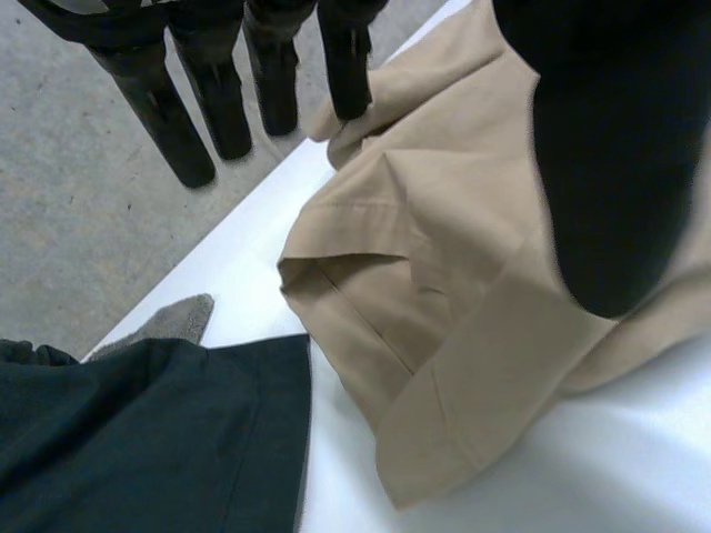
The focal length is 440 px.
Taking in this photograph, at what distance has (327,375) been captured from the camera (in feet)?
0.839

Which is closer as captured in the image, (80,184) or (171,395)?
(171,395)

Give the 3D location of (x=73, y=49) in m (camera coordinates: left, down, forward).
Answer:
(0.335, -0.262, 0.512)

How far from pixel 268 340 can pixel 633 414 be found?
0.219m

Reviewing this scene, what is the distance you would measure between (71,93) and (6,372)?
1.327 ft

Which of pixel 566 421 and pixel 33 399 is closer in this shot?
pixel 566 421

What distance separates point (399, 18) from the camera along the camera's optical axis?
0.720 metres

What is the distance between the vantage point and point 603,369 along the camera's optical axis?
0.155 metres

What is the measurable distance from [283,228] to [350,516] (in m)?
0.334

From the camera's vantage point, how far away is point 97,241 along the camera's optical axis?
0.570 meters

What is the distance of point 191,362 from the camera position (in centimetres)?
29.7

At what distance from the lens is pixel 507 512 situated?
0.154m

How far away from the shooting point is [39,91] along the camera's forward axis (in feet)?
1.654

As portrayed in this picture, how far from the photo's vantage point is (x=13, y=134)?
19.73 inches

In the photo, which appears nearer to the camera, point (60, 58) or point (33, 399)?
point (33, 399)

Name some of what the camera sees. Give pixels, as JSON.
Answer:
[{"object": "tan cloth", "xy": [444, 300]}]

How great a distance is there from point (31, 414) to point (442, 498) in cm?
23.3

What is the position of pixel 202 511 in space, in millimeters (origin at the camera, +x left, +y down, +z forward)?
(69, 109, 195)
